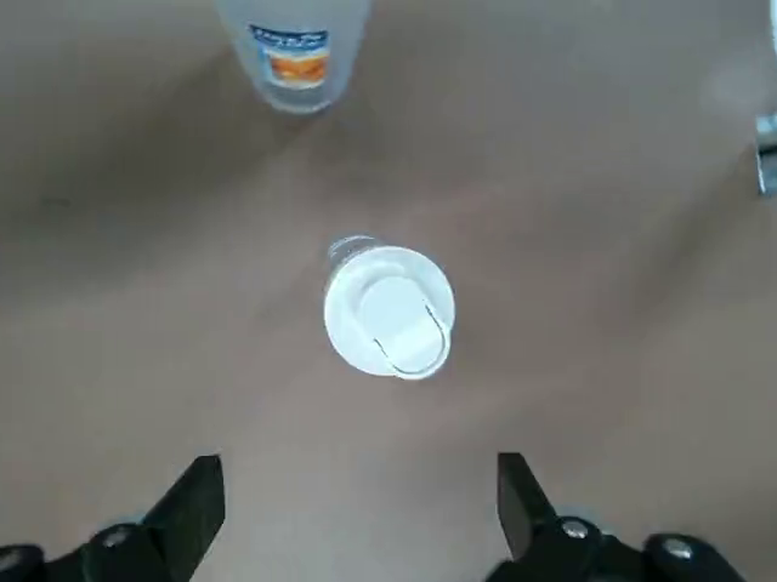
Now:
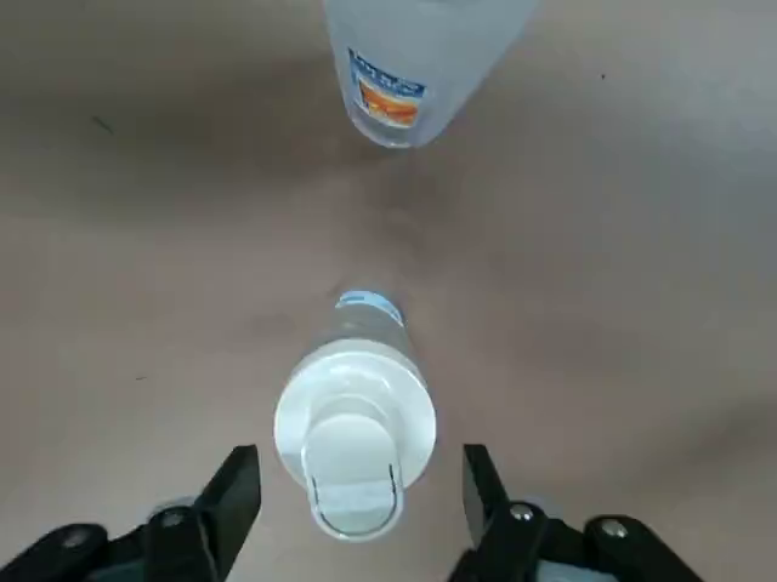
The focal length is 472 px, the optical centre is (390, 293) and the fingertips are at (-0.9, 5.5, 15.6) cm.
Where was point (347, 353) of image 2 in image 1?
[356, 257]
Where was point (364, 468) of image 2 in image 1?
[408, 315]
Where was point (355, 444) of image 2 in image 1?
[394, 300]
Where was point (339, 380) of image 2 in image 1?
[359, 278]
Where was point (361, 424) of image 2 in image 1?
[391, 283]
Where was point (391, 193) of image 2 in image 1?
[331, 151]
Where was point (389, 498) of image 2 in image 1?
[436, 332]
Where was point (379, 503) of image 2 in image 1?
[431, 339]
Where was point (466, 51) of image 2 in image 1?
out of view
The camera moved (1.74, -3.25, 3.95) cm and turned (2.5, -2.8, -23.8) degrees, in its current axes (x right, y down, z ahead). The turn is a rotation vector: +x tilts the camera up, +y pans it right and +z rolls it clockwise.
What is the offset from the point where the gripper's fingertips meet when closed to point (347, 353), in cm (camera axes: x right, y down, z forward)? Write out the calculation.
In image 1: (356, 257)
Lens distortion: small
Corrected for the turn = (356, 257) rotated by (-2.5, 2.8, 23.8) degrees = (392, 271)
Disparity in y = 271 − 353 = -82 px
Pixels from centre = 271 − 293 = -22 px
Depth = (focal length × move down − pixels from centre × move ahead) ÷ disparity = (472 × (-3.25) − (-22) × 3.95) ÷ (-82) = (-1534 − (-86.9)) ÷ (-82) = -1447.1 ÷ (-82) = 17.6 cm
Right of the camera = (x − centre x) × depth ÷ focal length = (347 − 390) × 17.6 ÷ 472 = -1.6 cm
Down from the camera = (y − centre y) × depth ÷ focal length = (353 − 293) × 17.6 ÷ 472 = 2.2 cm
From the fingertips = (right, down, depth) − fingertips = (-1.6, 2.2, 17.6) − (-0.9, 5.5, 15.6) = (-0.7, -3.3, 2.0) cm
Between the fingers? no
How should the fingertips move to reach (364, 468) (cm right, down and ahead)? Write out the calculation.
In image 1: (408, 315)
Lens distortion: small
Corrected for the turn = (408, 315) rotated by (-2.5, 2.8, 23.8) degrees = (416, 345)
Disparity in y = 345 − 468 = -123 px
Pixels from centre = 345 − 293 = 52 px
Depth = (focal length × move down − pixels from centre × move ahead) ÷ disparity = (472 × (-3.25) − 52 × 3.95) ÷ (-123) = (-1534 − 205.4) ÷ (-123) = -1739.4 ÷ (-123) = 14.1 cm
Right of the camera = (x − centre x) × depth ÷ focal length = (364 − 390) × 14.1 ÷ 472 = -0.8 cm
Down from the camera = (y − centre y) × depth ÷ focal length = (468 − 293) × 14.1 ÷ 472 = 5.2 cm
From the fingertips = (right, down, depth) − fingertips = (-0.8, 5.2, 14.1) − (-0.9, 5.5, 15.6) = (0.1, -0.3, -1.5) cm
Between the fingers? yes
